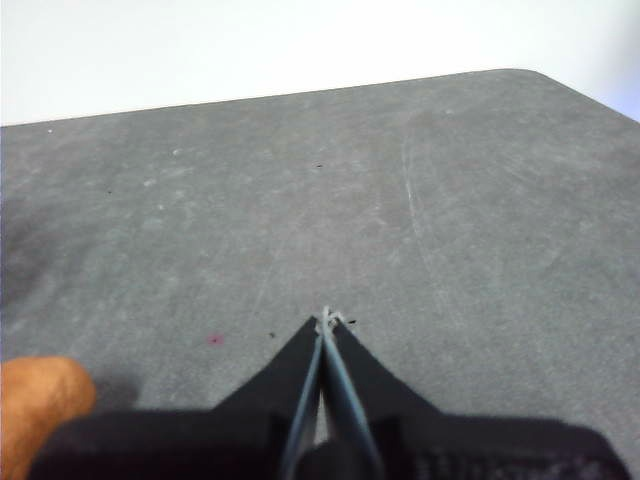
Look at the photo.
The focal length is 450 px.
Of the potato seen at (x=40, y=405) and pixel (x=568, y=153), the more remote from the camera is pixel (x=568, y=153).
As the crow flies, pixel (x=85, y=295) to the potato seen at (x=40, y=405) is one hundred fifty millimetres.
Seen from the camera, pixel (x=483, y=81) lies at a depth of seven hundred eight millimetres.
